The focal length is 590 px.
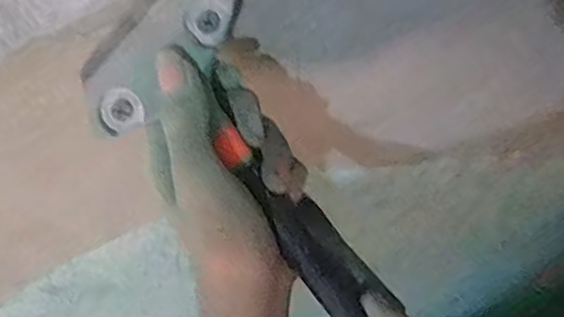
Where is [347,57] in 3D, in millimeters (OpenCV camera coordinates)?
(41, -64, 380)

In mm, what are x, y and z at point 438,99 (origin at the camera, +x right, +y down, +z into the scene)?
(124, -47, 477)

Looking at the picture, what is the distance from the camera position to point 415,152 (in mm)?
520

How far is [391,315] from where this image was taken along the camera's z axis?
31.8cm

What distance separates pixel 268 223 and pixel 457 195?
1.297 ft

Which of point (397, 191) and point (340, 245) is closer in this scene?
point (340, 245)

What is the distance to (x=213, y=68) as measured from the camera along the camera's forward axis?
0.292m

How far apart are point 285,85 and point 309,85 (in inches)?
0.73

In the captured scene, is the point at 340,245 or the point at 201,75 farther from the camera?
the point at 340,245

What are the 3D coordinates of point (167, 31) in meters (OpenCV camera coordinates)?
(-0.054, -0.060, 0.281)

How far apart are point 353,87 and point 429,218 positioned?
0.307 m

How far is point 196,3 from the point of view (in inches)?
10.94

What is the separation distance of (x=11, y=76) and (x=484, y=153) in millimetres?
428

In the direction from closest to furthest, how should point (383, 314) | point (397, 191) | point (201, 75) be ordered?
point (201, 75)
point (383, 314)
point (397, 191)

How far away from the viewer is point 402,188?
22.97 inches

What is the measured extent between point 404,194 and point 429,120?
12.3 centimetres

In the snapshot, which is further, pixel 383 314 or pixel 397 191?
pixel 397 191

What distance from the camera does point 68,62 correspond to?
1.001 ft

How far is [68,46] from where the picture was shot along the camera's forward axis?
0.297 meters

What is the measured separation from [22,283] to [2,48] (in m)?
0.267

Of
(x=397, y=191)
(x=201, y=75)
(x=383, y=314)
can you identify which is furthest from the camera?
(x=397, y=191)

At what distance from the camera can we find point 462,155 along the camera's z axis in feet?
1.833

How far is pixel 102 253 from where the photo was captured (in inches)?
19.10
